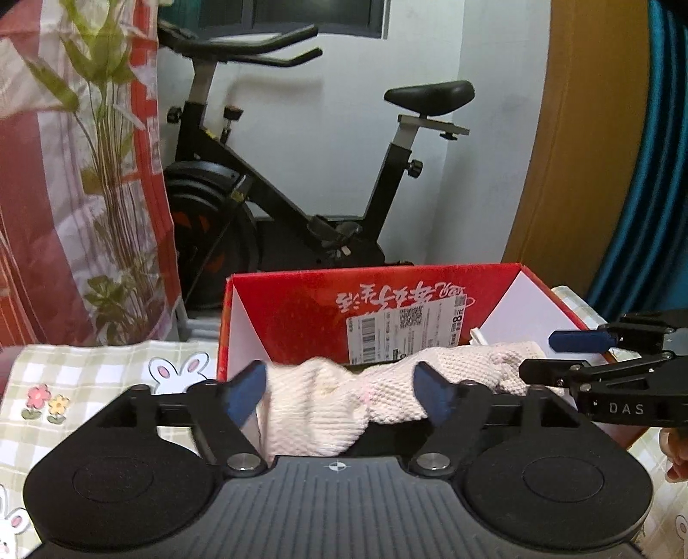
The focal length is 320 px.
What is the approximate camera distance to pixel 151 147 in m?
0.631

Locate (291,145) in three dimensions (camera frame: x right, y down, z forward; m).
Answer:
(-0.170, -0.519, 1.058)

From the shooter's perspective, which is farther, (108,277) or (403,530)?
(108,277)

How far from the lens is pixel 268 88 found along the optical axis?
94.1 centimetres

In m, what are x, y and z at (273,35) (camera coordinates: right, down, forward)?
(-0.231, -0.900, 0.852)

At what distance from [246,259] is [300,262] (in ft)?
0.580

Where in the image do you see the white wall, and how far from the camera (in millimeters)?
(344, 128), 1040 millimeters

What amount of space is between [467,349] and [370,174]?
1.013m

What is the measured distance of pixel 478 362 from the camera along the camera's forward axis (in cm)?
23.6

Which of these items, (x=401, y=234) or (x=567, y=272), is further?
(x=401, y=234)

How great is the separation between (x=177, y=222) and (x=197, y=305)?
1.054 ft

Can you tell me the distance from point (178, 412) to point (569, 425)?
0.376 feet

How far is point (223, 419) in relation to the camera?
77 millimetres

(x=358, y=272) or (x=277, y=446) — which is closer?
(x=277, y=446)

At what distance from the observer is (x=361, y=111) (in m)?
1.007

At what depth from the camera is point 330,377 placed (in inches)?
8.37

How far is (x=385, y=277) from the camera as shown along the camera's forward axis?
0.950 feet

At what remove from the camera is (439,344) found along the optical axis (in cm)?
35.3
